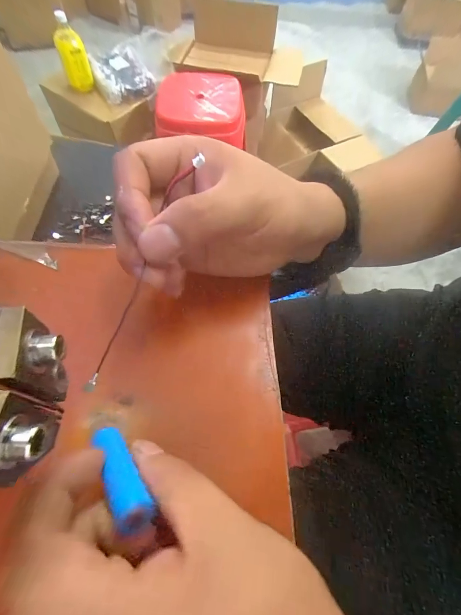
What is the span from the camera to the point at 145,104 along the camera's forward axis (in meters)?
1.020

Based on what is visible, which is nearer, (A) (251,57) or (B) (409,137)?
(A) (251,57)

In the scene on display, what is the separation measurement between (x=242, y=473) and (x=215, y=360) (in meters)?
0.070

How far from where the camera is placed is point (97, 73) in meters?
1.015

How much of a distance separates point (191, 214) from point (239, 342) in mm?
109

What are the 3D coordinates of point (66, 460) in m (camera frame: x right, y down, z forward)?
(-0.063, 0.059, 0.120)

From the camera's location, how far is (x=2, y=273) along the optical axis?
8.18 inches

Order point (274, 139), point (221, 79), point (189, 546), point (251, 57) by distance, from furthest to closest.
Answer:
point (274, 139)
point (251, 57)
point (221, 79)
point (189, 546)

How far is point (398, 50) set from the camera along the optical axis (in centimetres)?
174.5

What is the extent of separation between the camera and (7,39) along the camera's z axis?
5.792ft

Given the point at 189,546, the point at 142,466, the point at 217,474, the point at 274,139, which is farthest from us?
the point at 274,139

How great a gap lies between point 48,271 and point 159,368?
3.99 inches

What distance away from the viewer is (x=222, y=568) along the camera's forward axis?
10.2cm

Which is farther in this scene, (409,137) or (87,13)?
(87,13)

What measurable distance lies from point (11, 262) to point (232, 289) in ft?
0.499

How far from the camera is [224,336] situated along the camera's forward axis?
21.7cm

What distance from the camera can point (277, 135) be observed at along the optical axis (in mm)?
1428

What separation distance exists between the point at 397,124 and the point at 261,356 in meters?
1.830

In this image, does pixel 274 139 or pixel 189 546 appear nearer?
pixel 189 546

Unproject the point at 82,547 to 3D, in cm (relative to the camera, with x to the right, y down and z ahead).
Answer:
(-4.5, 7.3, 9.5)

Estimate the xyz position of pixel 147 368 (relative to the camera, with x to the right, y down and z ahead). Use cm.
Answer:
(-5.2, 3.8, 19.4)

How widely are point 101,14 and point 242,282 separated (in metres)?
2.576

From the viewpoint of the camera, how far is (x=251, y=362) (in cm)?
21.5
